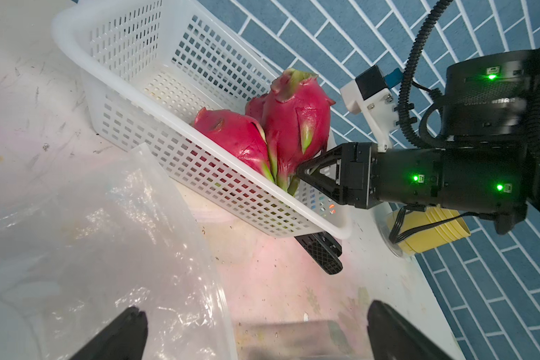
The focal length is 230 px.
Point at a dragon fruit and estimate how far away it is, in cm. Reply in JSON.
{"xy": [297, 112], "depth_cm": 27.3}
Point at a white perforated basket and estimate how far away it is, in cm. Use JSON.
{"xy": [162, 60], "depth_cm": 38.2}
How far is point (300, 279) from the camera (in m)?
0.344
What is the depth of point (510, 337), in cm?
52.9
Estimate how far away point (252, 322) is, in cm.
26.4
